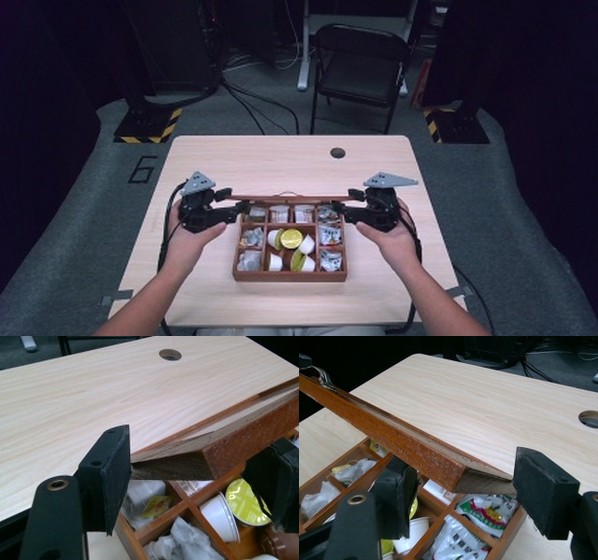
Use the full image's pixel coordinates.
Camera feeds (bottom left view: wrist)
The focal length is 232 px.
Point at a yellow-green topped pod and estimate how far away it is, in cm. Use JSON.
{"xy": [244, 501], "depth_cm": 24.4}
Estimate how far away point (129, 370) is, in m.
0.444
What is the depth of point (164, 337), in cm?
55.3
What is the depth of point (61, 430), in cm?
32.7
